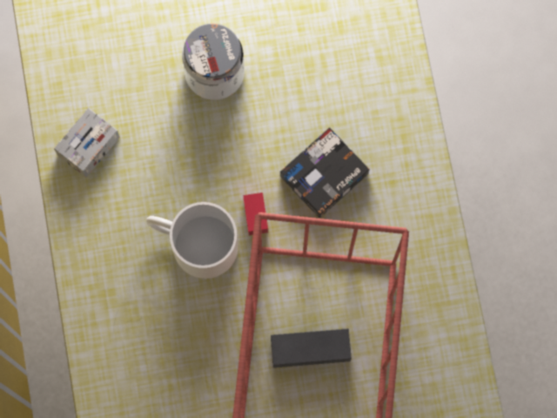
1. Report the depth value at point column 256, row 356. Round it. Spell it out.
Seven feet.
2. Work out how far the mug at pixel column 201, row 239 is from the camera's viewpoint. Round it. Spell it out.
Seven feet.
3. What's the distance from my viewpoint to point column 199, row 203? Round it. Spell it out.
Seven feet.
